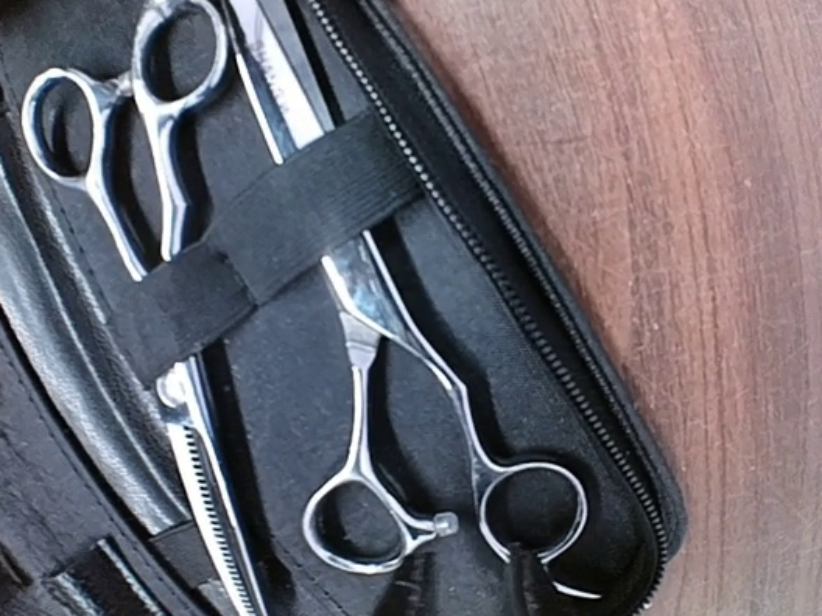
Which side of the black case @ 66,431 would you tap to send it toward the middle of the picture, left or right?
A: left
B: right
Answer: A
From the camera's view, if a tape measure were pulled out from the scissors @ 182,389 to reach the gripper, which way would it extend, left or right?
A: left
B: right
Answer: B
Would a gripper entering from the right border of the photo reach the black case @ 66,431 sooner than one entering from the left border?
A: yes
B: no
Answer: B
